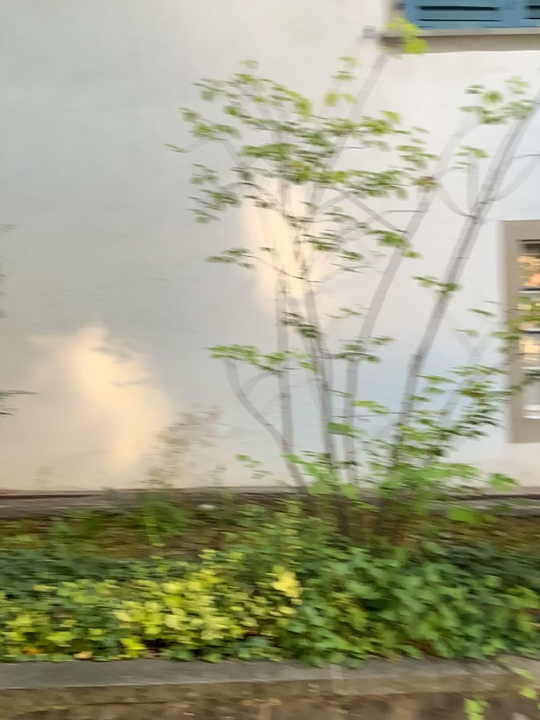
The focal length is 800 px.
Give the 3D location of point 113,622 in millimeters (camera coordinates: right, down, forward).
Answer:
(-465, 783, 2403)

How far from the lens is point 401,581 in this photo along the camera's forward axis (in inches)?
98.6

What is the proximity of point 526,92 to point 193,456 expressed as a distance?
9.63 ft

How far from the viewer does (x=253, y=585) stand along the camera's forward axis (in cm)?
251

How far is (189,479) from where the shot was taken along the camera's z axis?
4899mm

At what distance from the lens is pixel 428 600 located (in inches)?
97.1

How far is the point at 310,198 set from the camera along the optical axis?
132 inches

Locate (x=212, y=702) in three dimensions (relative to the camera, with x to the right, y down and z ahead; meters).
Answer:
(-0.16, 0.93, 2.18)

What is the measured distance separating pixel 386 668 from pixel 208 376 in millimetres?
2872

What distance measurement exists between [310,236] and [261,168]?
35 cm

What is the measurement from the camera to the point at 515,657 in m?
2.24

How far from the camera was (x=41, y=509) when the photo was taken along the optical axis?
13.4 feet

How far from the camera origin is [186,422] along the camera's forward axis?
16.2 feet

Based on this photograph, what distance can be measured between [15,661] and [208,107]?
227cm

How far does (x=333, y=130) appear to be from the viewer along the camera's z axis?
2867 millimetres

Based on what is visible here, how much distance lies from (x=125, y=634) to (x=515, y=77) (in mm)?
2446

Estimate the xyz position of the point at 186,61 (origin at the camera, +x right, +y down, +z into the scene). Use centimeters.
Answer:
(-36, -128, 351)
